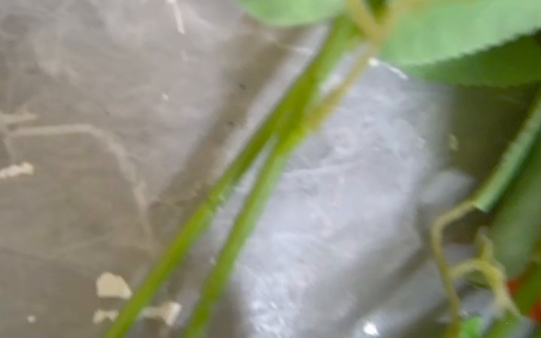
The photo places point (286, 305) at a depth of 0.112 meters.
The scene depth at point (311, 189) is 0.109 meters.
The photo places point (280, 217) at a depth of 0.107 meters.
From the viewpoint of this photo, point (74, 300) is 0.091 meters away.
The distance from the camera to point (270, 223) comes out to 0.106 meters.
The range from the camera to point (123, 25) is 0.086 meters.
